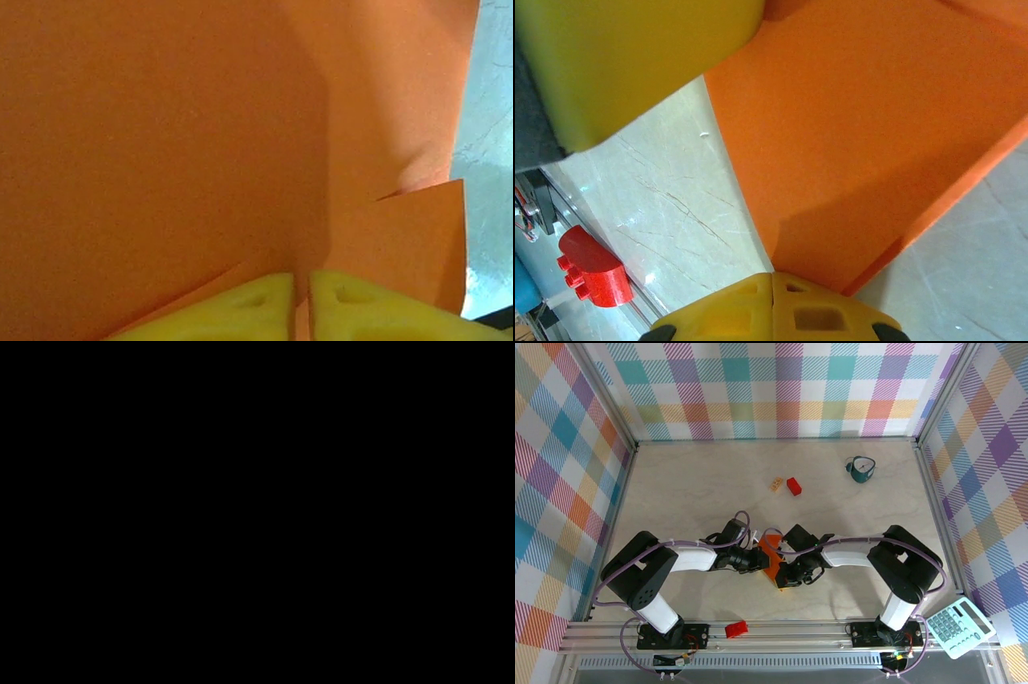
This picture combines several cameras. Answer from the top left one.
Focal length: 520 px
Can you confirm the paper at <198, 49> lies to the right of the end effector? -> nope
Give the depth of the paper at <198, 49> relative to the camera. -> 6.9 cm
